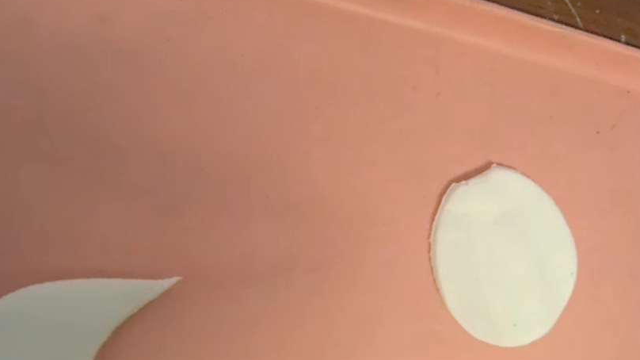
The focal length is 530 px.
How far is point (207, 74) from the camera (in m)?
0.171
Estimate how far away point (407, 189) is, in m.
0.198
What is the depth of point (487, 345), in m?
0.209
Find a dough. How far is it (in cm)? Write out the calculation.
Position in the image: (499, 245)
Edges: (466, 179), (540, 337)
Span in pixels = sqrt((540 - 466)^2 + (337 - 179)^2) = 174 px
Real span: about 6.8 cm
Depth = focal length * real span / span in pixels = 530 * 6.8 / 174 = 20.7 cm
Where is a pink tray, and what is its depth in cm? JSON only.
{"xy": [203, 102], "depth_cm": 17.0}
